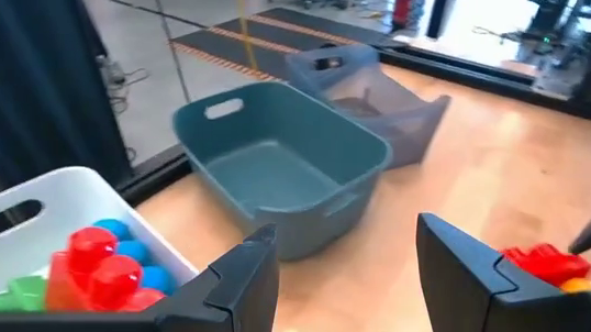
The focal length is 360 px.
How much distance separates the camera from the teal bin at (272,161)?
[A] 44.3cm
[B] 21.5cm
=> A
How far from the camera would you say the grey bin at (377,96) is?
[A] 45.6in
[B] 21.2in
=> B
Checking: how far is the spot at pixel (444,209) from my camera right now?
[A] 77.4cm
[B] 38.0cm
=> B
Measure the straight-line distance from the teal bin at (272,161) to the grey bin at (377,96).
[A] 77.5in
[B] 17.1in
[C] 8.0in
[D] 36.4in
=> C
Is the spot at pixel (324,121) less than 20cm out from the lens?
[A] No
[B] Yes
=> A
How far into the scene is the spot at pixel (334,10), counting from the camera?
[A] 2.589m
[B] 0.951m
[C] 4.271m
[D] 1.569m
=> C
